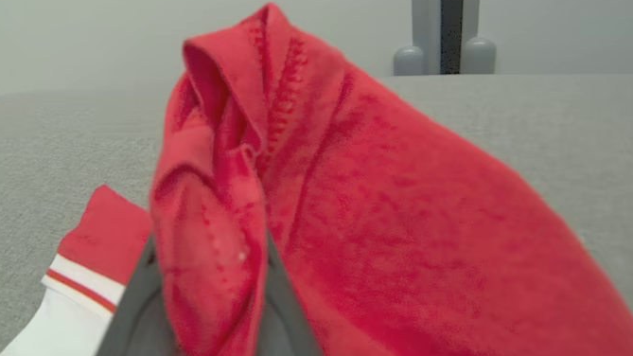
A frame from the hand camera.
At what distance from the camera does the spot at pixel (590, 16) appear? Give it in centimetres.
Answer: Estimated at 64.1 centimetres.
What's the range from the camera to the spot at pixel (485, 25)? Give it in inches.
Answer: About 26.4 inches from the camera.
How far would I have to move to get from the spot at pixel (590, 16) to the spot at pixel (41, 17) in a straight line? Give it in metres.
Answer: approx 0.841 metres
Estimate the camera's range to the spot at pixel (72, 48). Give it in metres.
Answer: I'd estimate 0.800 metres.
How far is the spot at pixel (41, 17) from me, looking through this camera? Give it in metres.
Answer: 0.773 metres, roughly.
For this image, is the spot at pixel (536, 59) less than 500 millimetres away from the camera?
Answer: nope
